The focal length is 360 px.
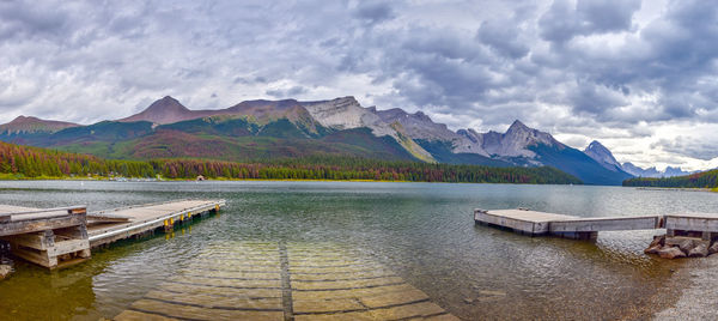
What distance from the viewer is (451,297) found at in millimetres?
16656

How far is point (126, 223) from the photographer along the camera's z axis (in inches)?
1169

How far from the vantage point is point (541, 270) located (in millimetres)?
22500

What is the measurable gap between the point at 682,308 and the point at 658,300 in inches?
52.0

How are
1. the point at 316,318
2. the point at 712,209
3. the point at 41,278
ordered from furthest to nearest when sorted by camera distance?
the point at 712,209 > the point at 41,278 > the point at 316,318

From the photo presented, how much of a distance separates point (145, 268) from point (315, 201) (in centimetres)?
5479

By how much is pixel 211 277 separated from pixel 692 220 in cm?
3636

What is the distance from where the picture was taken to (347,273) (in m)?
20.2

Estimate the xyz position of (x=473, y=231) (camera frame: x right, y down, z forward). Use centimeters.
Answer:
(1223, 762, 3828)

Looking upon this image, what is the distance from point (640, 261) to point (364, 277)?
2058 centimetres

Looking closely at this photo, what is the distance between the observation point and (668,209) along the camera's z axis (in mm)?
74938

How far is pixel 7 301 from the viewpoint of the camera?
14781 millimetres

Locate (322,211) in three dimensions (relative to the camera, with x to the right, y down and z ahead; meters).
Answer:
(-5.75, 8.01, 56.31)

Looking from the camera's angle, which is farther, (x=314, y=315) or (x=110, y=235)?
(x=110, y=235)

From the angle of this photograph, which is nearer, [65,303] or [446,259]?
[65,303]

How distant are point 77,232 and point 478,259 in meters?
25.9

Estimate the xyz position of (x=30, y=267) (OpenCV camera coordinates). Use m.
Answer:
(-18.15, 5.92, 19.77)

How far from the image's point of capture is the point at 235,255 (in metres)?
24.4

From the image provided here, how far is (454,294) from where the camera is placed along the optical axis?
1723 cm

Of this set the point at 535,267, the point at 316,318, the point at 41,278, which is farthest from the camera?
the point at 535,267

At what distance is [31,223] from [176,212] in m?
21.2

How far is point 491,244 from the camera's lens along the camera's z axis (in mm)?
30859

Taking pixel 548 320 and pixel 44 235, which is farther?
pixel 44 235
